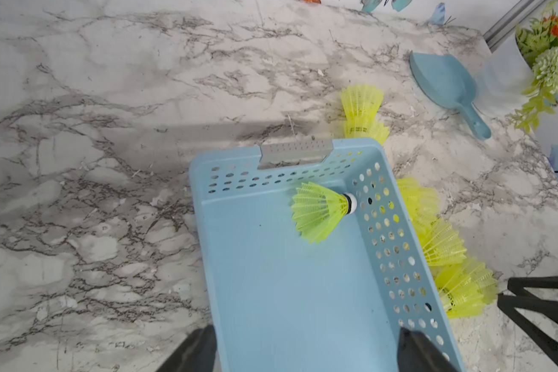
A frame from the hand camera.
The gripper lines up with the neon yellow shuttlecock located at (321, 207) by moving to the right.
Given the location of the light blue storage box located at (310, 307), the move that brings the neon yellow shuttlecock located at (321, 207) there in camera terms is 1.2 cm to the left, 10.2 cm down and 0.5 cm back.
